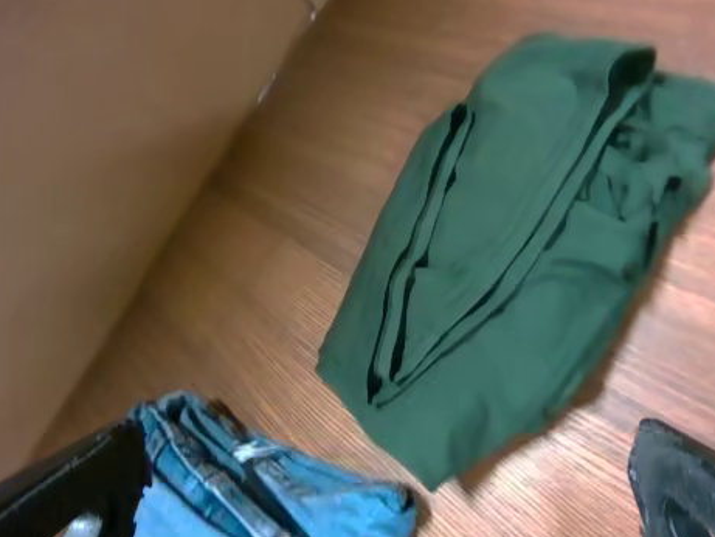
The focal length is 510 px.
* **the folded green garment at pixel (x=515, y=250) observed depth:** 223 mm.
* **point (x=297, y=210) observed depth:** 364 mm.
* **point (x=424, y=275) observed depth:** 241 mm.
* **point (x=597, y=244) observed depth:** 214 mm.
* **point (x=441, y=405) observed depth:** 224 mm.
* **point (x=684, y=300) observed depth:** 224 mm.
